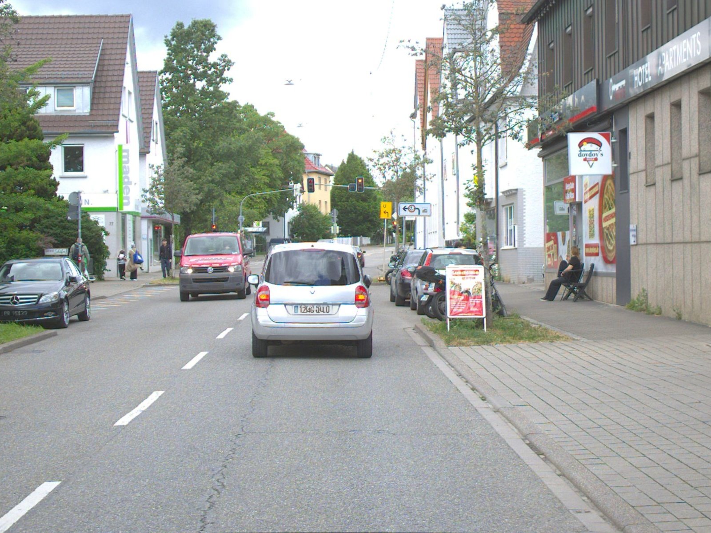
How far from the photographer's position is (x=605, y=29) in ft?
118

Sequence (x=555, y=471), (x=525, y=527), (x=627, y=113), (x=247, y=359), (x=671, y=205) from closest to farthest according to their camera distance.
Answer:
1. (x=525, y=527)
2. (x=555, y=471)
3. (x=247, y=359)
4. (x=671, y=205)
5. (x=627, y=113)

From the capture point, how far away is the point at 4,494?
31.4 ft

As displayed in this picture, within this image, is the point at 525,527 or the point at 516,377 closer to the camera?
the point at 525,527

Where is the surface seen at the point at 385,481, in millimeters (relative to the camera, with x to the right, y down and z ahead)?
(204, 1442, 10288)

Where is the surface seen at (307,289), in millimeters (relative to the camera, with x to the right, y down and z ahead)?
(-633, 301, 19959)

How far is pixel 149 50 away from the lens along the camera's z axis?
76421 millimetres

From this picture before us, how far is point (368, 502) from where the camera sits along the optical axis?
927cm

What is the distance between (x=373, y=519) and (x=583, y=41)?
31325 mm

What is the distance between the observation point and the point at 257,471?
1050 cm

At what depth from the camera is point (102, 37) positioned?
74.0 meters

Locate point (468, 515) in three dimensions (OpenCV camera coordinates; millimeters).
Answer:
(660, 1442, 8904)

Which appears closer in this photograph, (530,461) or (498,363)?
(530,461)

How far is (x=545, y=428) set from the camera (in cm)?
1295

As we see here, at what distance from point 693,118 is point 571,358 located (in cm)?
838

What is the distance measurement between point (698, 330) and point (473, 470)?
48.1 ft

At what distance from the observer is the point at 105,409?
14698mm

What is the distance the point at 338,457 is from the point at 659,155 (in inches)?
760

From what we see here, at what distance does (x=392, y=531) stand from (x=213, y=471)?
2255 millimetres

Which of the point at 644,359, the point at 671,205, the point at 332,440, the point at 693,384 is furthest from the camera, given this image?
the point at 671,205

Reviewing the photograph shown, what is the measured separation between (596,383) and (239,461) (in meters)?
6.77

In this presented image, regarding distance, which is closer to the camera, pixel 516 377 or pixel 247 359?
pixel 516 377

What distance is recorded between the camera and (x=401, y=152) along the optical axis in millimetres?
58516
